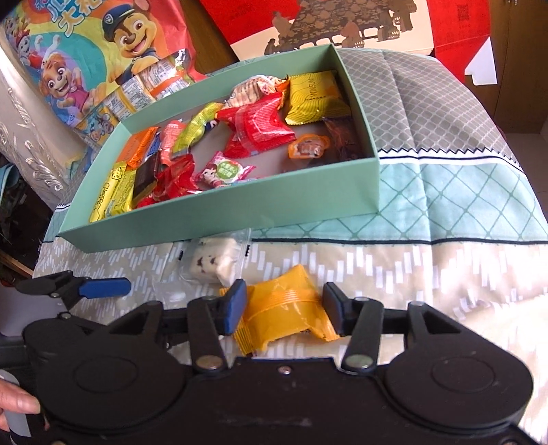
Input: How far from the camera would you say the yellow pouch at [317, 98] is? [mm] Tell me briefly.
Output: Approximately 255 millimetres.
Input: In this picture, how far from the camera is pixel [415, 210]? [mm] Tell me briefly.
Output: Roughly 183 millimetres from the viewpoint.
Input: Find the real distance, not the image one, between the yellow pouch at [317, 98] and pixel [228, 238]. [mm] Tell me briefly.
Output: 180 millimetres
